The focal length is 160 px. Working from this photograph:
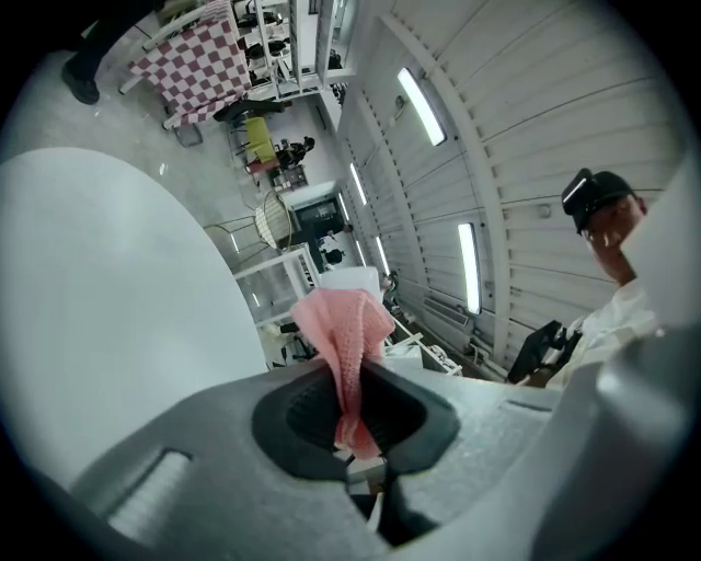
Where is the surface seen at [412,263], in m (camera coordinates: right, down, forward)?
(1.490, -0.275, 3.803)

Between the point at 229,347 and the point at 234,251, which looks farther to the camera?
the point at 234,251

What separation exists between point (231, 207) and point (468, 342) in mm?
4062

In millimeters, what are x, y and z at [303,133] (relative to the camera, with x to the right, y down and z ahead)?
(-1283, -3978, 3714)

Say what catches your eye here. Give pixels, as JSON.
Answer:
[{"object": "pink waffle cloth", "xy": [344, 340]}]

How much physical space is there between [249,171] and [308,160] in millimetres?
1660

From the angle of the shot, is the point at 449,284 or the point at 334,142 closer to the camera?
the point at 449,284

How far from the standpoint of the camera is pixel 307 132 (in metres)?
3.727

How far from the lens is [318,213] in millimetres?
4058

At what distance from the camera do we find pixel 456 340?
104.41 inches

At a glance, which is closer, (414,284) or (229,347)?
(229,347)

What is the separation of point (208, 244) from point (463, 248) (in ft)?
7.643

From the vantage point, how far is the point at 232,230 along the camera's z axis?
1644mm

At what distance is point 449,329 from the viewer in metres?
2.792

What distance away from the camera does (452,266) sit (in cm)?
264.2

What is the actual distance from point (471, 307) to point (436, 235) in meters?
1.464

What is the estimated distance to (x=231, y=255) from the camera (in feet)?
4.869

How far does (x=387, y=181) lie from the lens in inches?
139.49
